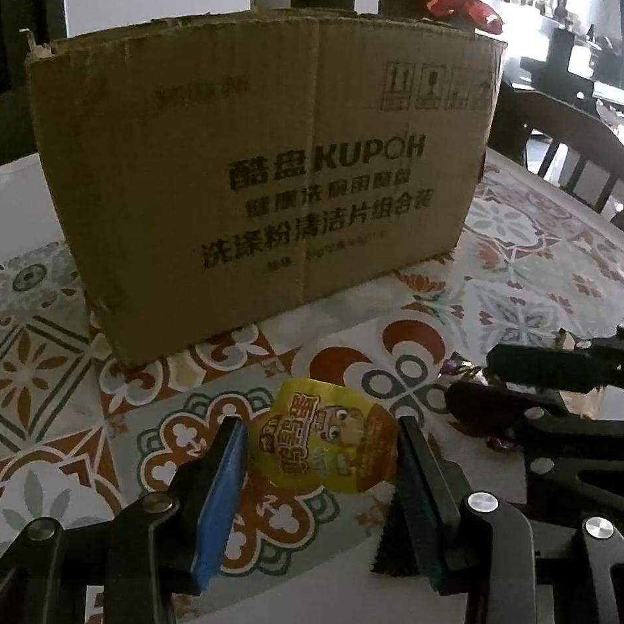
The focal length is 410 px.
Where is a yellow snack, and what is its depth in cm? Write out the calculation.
Pixel: (325, 433)
Opposite edges: (320, 484), (329, 383)
Size in pixels = sqrt((329 - 320)**2 + (484 - 383)**2) = 101 px
Real size ~ 3.0 cm
Distance from the camera = focal length * real size / size in pixels = 410 * 3.0 / 101 = 12.2 cm
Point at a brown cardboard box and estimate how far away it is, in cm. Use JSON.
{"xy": [237, 169], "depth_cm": 14.6}
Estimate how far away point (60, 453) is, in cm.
15.3
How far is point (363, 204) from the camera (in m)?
0.195
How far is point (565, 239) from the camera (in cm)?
30.3
